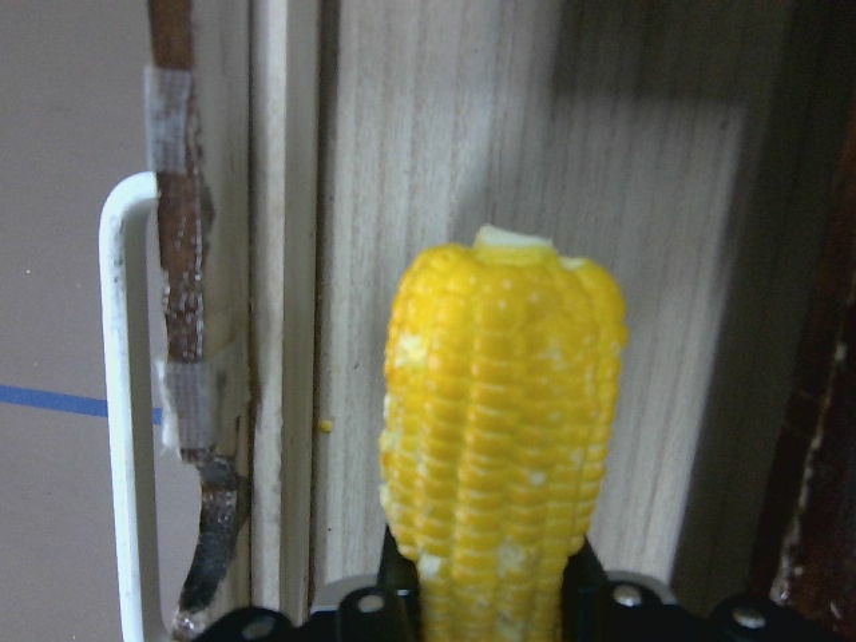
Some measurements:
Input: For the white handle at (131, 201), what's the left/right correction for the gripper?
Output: left by 3.7 in
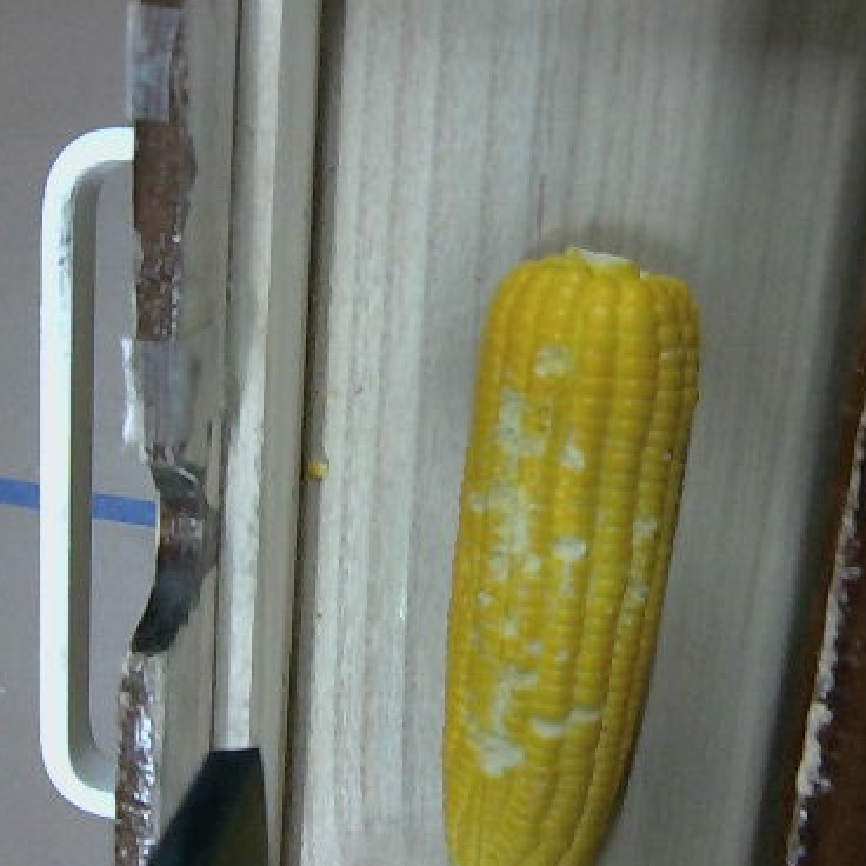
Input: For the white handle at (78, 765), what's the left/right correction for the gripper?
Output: left by 4.7 in
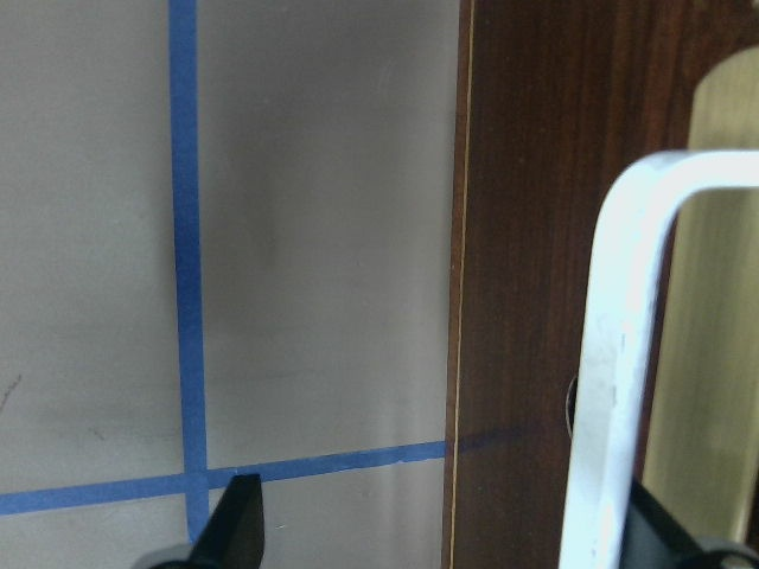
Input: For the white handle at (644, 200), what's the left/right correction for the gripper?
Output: right by 1.6 in
